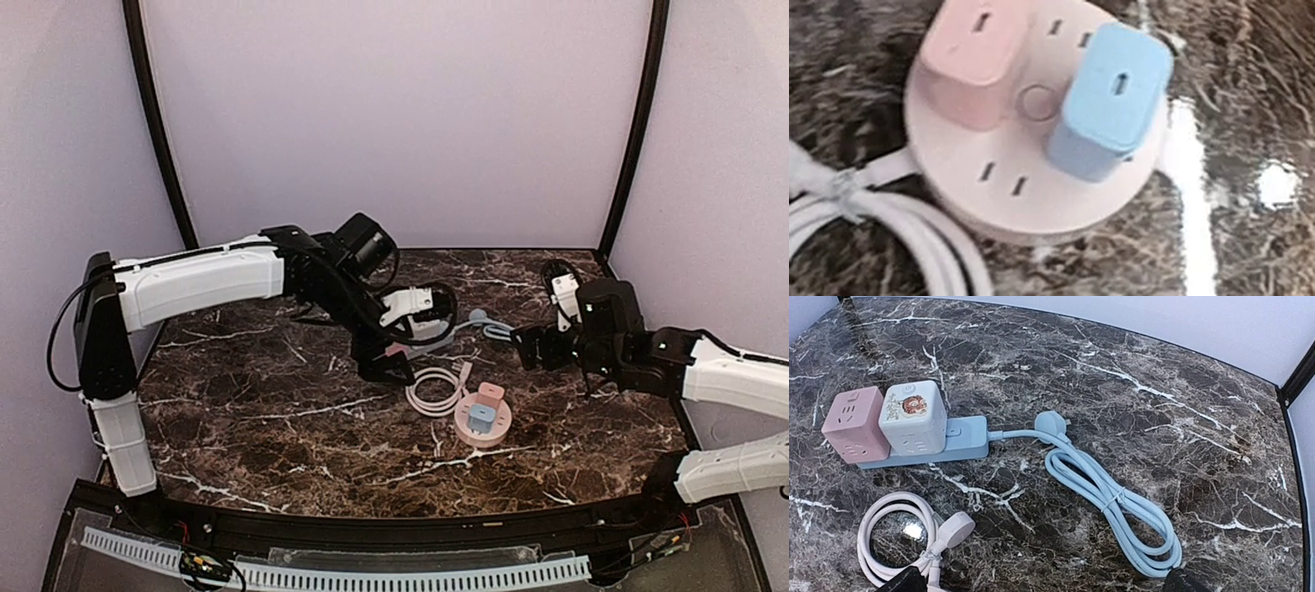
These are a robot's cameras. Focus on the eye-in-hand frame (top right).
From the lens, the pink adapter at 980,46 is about 19.4 cm away.
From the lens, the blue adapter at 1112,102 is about 19.0 cm away.
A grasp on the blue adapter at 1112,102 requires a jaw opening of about 2.8 cm.
